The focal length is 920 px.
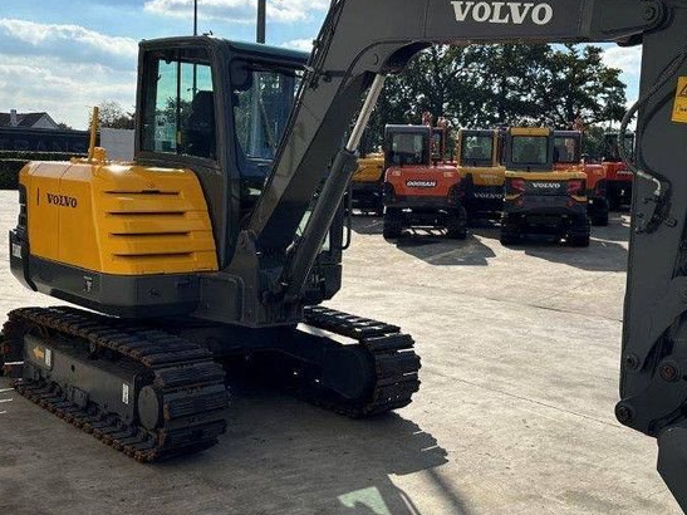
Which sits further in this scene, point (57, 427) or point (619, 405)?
point (57, 427)

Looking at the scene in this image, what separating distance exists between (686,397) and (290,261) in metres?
3.00

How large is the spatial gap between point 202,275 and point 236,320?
0.43 m

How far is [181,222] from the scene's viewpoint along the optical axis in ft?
20.9

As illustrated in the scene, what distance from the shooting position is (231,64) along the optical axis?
6.30m

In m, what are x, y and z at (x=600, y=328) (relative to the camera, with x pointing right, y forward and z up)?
(3.12, 11.04, -0.86)

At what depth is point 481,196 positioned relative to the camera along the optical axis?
23.4 m

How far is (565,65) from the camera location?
47.8m

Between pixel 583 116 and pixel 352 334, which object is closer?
pixel 352 334

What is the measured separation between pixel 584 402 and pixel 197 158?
12.1 feet

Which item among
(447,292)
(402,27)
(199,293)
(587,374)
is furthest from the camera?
(447,292)

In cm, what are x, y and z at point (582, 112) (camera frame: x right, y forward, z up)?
(1260, 4803, 767)

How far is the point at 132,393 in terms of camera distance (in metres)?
6.05

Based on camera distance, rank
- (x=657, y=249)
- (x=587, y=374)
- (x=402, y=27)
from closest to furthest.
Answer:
(x=657, y=249) → (x=402, y=27) → (x=587, y=374)

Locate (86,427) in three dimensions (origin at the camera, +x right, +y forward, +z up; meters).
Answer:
(-1.75, 6.44, -1.16)

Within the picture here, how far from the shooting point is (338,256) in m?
7.13

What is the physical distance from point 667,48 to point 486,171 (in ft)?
63.6

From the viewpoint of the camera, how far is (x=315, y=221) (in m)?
6.15

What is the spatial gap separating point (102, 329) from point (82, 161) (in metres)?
1.37

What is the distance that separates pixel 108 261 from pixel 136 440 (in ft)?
3.84

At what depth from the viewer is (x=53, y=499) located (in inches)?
210

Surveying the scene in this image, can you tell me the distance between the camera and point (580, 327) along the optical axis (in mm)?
11078

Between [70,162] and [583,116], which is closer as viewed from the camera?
[70,162]
